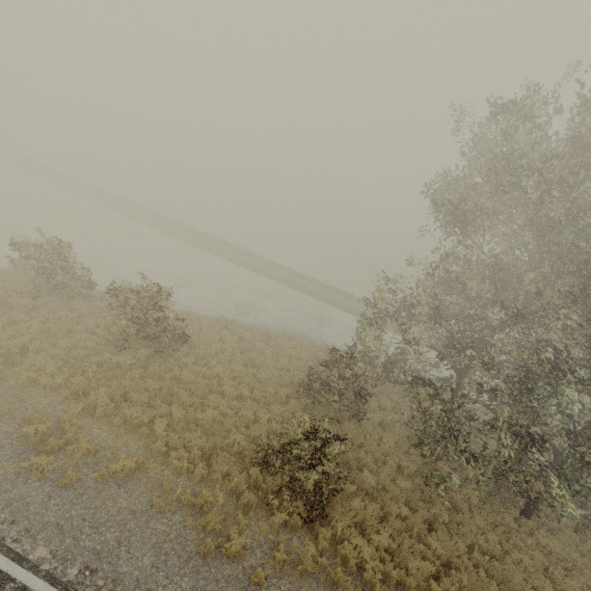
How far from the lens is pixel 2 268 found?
14779 mm

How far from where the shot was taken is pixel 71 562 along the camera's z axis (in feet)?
20.3

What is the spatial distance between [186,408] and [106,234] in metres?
23.7

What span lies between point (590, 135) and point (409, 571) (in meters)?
13.4

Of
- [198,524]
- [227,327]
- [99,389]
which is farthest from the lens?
[227,327]

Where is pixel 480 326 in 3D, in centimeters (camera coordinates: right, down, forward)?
(781, 131, 1306)

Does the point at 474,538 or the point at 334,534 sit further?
the point at 474,538

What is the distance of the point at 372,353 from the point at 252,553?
802cm

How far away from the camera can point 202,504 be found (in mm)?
7990

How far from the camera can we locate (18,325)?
11807mm

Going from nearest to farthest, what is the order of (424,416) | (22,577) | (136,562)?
(22,577) < (136,562) < (424,416)

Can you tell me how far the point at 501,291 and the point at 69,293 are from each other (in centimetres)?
1931

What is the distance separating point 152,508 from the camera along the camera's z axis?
7668mm

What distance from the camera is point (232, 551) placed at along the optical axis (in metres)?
7.02

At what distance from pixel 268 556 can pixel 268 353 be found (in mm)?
10040

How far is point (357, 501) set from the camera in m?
9.62

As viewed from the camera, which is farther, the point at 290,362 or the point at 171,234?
the point at 171,234

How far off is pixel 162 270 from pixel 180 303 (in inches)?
245

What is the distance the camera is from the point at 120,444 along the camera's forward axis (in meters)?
8.91

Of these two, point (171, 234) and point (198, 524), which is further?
point (171, 234)

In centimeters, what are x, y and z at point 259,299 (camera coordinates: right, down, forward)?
(-304, 35, 2619)
